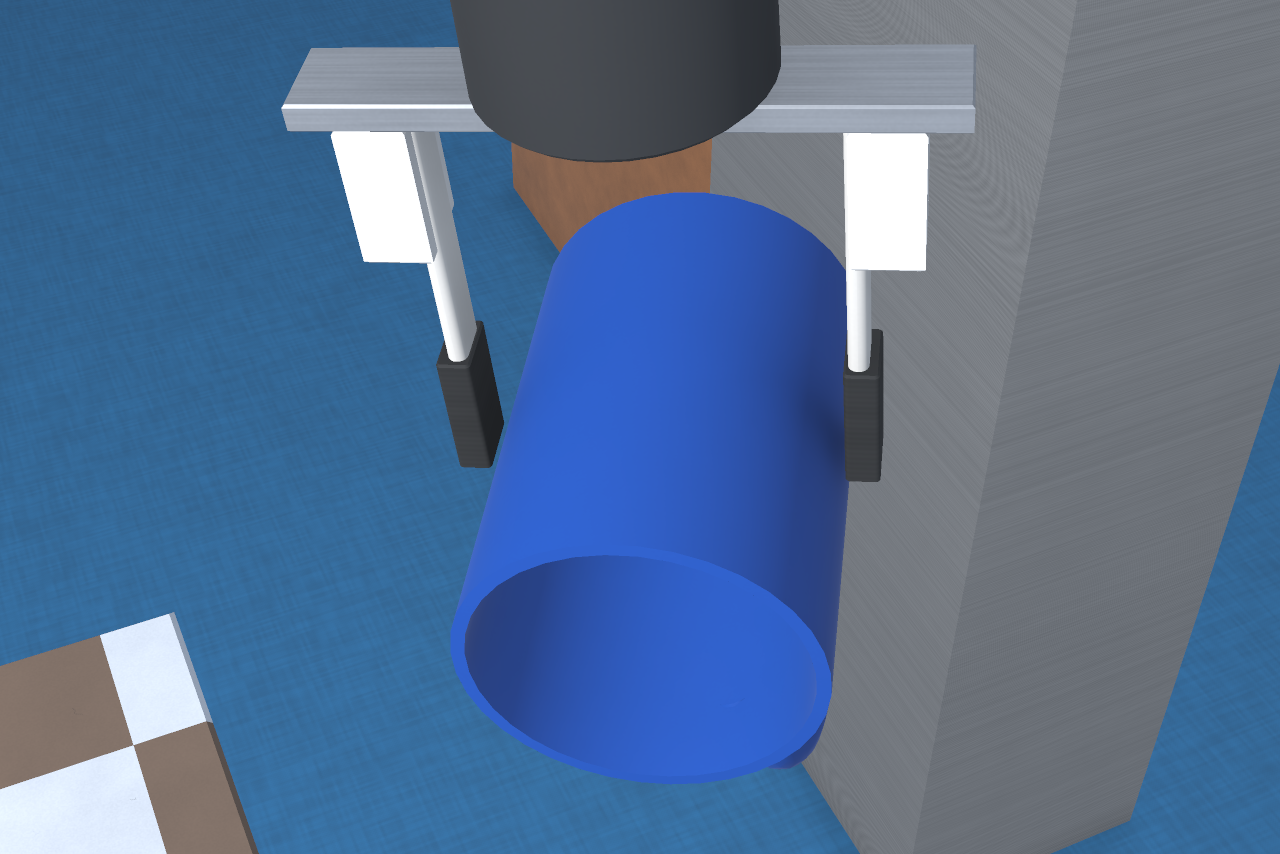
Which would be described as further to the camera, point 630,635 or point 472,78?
point 630,635

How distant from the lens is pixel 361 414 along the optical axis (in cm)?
186.1

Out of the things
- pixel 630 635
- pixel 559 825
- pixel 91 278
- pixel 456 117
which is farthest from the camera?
pixel 91 278

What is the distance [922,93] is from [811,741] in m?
0.167

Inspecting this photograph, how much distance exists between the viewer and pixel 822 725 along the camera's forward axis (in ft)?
1.380

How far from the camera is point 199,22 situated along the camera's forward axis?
2467mm

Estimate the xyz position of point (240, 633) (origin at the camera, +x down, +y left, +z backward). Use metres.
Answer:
(0.191, 0.370, -1.634)

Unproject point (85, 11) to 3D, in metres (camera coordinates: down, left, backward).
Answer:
(-0.585, 0.781, -2.487)

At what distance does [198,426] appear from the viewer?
1.845 metres

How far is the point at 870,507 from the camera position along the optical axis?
49.29 inches

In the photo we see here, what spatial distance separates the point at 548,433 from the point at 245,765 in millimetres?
1236

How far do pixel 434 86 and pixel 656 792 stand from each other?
1.237 meters

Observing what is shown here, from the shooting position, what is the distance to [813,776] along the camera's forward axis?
4.944ft

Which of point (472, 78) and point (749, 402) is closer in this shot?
point (472, 78)

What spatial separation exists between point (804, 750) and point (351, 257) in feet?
5.644

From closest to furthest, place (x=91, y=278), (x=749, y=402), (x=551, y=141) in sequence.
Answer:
(x=551, y=141), (x=749, y=402), (x=91, y=278)

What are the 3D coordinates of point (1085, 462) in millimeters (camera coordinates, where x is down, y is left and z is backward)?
(23, -283, -1123)

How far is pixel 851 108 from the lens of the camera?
1.017 feet

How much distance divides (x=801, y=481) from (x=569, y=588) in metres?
0.076

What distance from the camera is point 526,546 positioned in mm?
342

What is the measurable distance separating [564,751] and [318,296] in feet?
5.499

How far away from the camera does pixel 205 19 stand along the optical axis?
247.3cm
